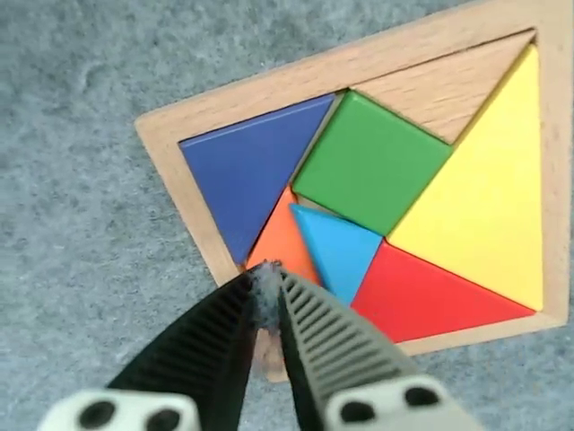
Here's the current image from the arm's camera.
Looking at this photo, what's the depth of the green square near column 372, row 162? (Unit: centimetres)
Along the camera's viewing axis, the green square near column 372, row 162 is 12.1 cm out.
Tell me the distance from the viewpoint to the square wooden tray near column 223, row 99. (Unit: centimetres)
The range from the camera to the square wooden tray near column 223, row 99 is 11.4 cm.
How far from the red triangle near column 430, row 296 is the point at column 33, row 101? (Unit: centimetres)
In the real scene, the point at column 33, row 101 and the red triangle near column 430, row 296 are separated by 14.7 cm, point to point.
what is distance of the small light-blue triangle near column 336, row 248 to the camera
(Unit: centimetres)
The distance between the lens and the small light-blue triangle near column 336, row 248 is 13.6 cm.
What's the distance from my viewpoint to the blue triangle near column 247, row 171? (Unit: centimetres)
The camera is separated from the blue triangle near column 247, row 171 by 12.5 cm.
Tell which is farther away: the point at column 462, row 335 or the big yellow triangle near column 489, row 216.
Between the point at column 462, row 335 and the big yellow triangle near column 489, row 216, the more distant from the lens is the point at column 462, row 335.
What distance is the point at column 44, row 356 from the camera at? (Unit: centimetres)
In this image, the depth of the point at column 44, row 356 is roughly 18.2 cm.
Give me the range from the camera to the point at column 33, row 101. (Unit: centimetres)
As far as I can tell, the point at column 33, row 101 is 12.5 cm from the camera.
